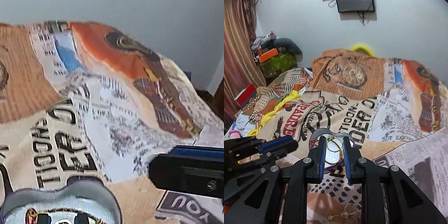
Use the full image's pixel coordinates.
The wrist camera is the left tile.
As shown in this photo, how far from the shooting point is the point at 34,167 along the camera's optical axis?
0.816 feet

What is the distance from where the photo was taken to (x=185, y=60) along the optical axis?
6.341 feet

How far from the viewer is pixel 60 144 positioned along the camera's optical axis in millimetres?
284

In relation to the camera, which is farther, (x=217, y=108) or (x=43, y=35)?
(x=217, y=108)

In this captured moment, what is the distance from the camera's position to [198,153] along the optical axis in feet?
0.455

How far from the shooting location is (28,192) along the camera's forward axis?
7.55 inches

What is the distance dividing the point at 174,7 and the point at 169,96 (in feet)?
4.126

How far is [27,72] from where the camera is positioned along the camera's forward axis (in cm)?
52.4

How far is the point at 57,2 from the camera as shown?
4.125 ft

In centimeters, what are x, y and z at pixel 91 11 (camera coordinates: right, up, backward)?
(-9.3, 56.8, -137.8)

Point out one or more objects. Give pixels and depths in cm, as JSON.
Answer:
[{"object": "heart-shaped silver tin", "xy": [108, 210], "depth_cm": 20.7}]

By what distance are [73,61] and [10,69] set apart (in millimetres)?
180

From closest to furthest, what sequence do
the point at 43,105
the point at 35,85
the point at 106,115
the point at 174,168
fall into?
the point at 174,168 → the point at 106,115 → the point at 43,105 → the point at 35,85

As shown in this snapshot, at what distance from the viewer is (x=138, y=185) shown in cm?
26.7

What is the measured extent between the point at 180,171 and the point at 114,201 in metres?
0.105

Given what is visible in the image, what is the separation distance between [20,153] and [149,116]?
0.833 feet

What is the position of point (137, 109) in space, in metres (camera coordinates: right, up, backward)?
(0.043, 0.005, -0.441)

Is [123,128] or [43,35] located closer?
[123,128]
